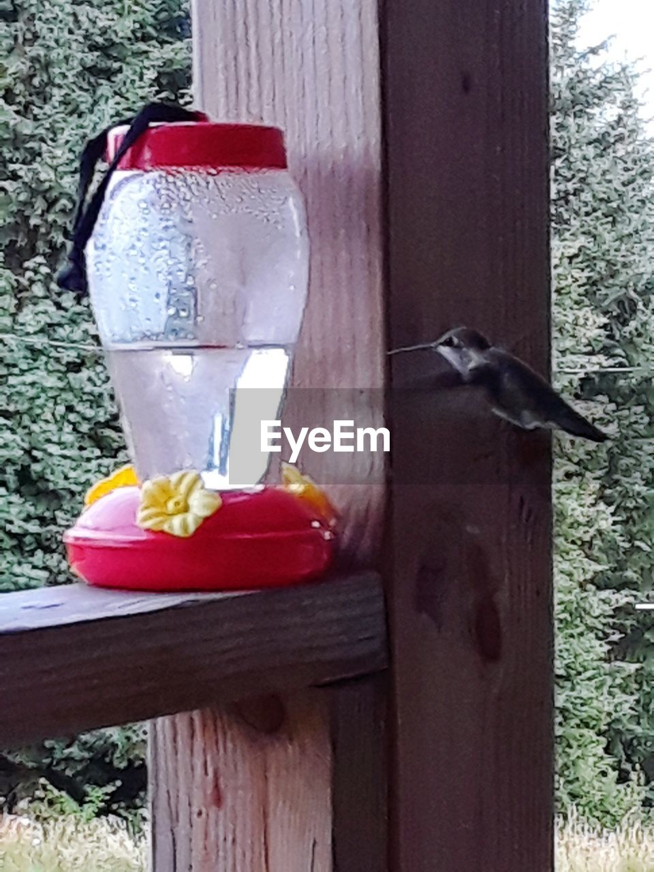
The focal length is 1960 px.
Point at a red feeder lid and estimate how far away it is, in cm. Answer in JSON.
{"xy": [201, 146], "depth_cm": 78.8}
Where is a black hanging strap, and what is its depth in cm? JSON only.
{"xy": [95, 202], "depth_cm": 79.5}
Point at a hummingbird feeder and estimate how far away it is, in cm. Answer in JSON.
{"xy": [195, 355], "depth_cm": 85.0}
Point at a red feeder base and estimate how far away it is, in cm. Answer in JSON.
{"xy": [205, 554], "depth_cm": 76.5}
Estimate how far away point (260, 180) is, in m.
0.81
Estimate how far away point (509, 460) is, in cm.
87.2
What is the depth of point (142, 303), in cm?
83.8
